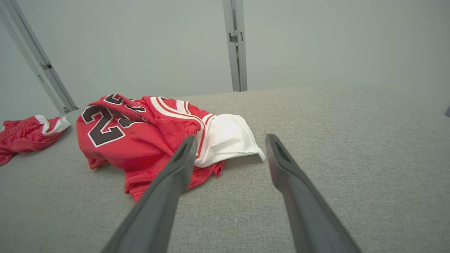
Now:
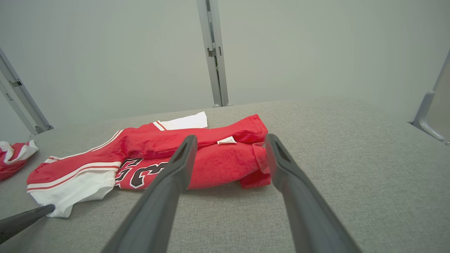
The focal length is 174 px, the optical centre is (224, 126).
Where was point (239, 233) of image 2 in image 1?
[264, 203]
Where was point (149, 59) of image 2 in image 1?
[171, 44]
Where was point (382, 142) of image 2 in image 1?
[412, 129]
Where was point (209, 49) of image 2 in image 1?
[231, 34]
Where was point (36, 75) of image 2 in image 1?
[64, 57]
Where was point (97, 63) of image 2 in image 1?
[121, 47]
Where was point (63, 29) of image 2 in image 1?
[90, 13]
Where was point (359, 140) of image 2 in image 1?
[387, 125]
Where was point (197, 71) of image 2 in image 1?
[217, 56]
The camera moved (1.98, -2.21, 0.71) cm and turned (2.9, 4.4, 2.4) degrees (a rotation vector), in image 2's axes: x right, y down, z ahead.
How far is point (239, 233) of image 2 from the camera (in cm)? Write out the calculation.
Match in image 1: (264, 203)
Lens distortion: small
With the camera's turn undone = (264, 203) rotated by (-2.9, -4.4, -2.4) degrees = (254, 211)
Shift in y = 211 - 233 = -22 px
Pixels from centre = 211 - 126 = 85 px
Depth = (focal length * move down - pixels from centre * move ahead) / shift = (174 * (-2.21) - 85 * 0.71) / (-22) = (-384.54 - 60.35) / (-22) = -444.89 / (-22) = 20.2 cm
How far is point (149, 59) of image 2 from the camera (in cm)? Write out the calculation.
Match in image 1: (171, 44)
Lens distortion: small
With the camera's turn undone = (171, 44) rotated by (-2.9, -4.4, -2.4) degrees = (154, 55)
Shift in x = 154 - 149 = 5 px, too small to triangulate
Depth ≈ 77.9 cm
